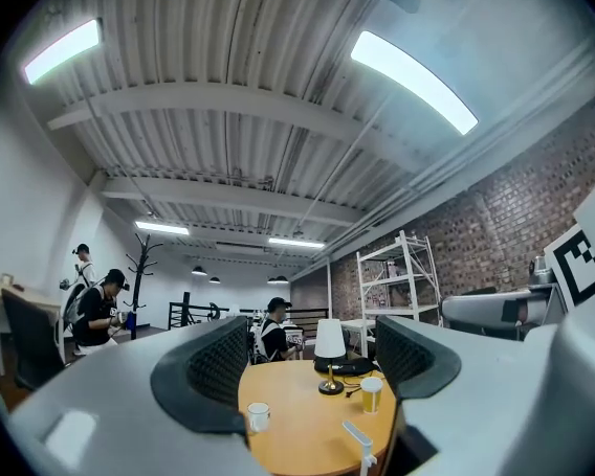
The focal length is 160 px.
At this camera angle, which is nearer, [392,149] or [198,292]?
[392,149]

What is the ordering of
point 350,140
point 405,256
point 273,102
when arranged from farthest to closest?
point 405,256, point 350,140, point 273,102

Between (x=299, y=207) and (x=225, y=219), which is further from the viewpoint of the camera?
(x=225, y=219)

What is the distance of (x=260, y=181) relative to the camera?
2329mm

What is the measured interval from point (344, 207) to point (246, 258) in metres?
3.420

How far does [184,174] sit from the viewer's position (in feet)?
6.860

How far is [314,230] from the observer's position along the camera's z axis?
386.7cm

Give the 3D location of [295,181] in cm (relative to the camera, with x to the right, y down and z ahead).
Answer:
(-3.0, -86.5, 234.3)

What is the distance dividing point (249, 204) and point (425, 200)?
2.652m

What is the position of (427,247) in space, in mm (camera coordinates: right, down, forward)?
(1769, 117, 1741)

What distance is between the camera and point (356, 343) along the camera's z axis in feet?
9.119

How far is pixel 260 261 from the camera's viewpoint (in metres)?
4.940

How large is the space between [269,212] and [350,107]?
1834mm

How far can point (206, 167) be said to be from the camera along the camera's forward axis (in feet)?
6.695

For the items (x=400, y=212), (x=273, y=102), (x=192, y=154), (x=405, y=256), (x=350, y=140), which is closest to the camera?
(x=273, y=102)

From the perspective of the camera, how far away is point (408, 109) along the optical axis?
1.119 m

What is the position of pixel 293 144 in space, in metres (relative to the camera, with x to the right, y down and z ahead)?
(-0.057, -1.116, 1.743)

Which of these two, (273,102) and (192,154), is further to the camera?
(192,154)

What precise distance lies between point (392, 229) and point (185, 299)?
17.887 ft

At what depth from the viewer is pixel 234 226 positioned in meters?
3.752

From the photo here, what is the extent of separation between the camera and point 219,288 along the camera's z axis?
15.324ft

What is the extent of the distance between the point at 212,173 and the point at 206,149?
44.6cm

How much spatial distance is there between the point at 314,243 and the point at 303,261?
2.304 m
